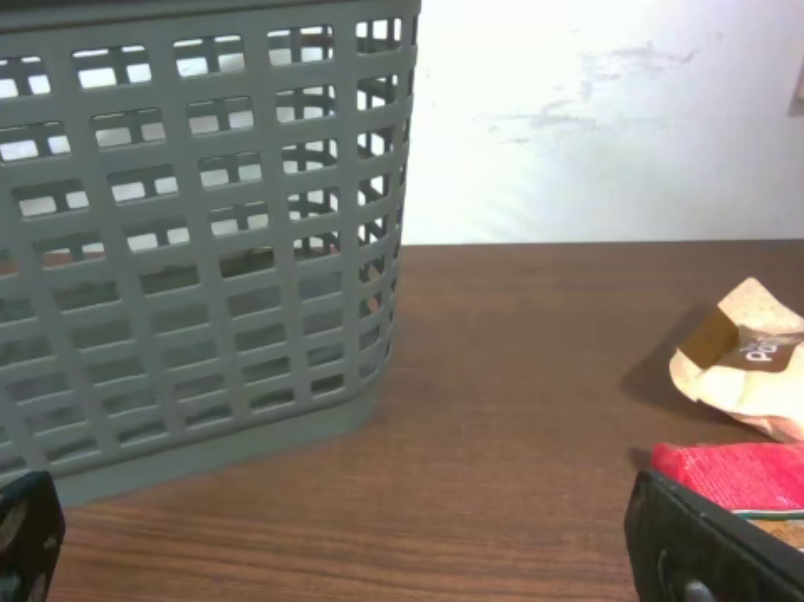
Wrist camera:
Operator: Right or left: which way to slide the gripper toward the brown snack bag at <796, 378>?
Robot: right
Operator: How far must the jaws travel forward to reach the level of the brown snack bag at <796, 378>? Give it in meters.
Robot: approximately 0.207m
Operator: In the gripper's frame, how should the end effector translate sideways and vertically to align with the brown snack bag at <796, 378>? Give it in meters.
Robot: 0.269m right, 0.107m down
